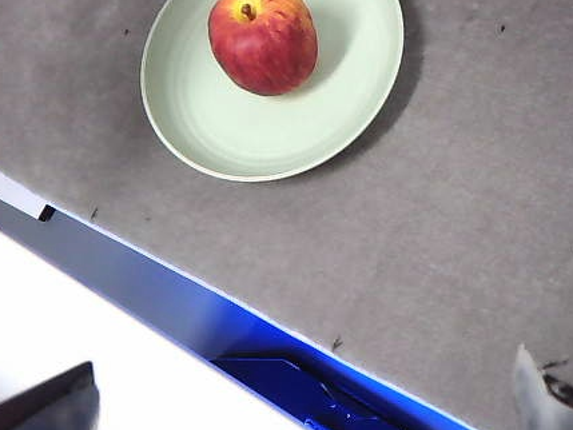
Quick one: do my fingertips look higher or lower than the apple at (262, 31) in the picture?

lower

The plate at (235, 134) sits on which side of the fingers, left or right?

left

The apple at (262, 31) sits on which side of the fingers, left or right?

left

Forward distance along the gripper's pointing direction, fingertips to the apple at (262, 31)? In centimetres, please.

29.8 centimetres

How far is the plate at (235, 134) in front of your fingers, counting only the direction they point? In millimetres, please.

342 millimetres

